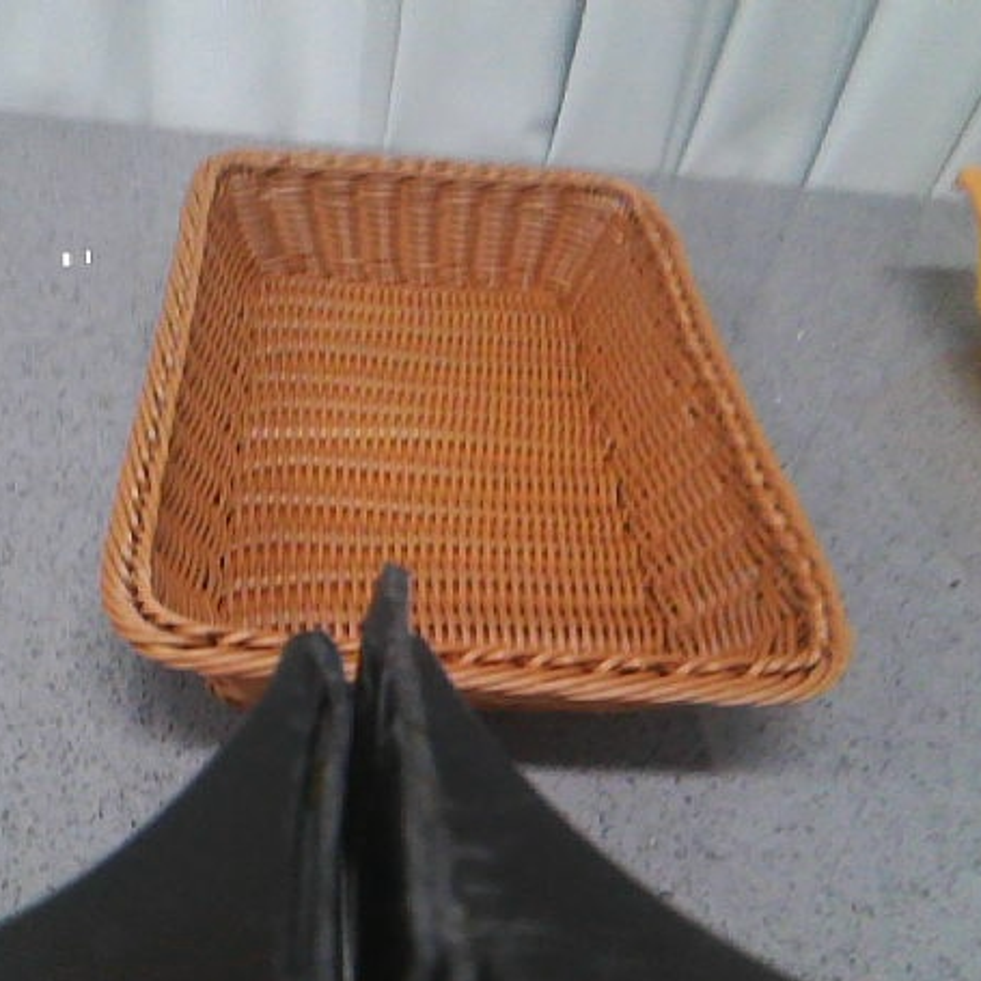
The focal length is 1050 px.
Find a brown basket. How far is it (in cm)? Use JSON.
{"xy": [445, 367], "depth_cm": 52.5}
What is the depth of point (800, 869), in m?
0.354
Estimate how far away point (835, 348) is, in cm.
59.7
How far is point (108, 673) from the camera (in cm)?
38.3
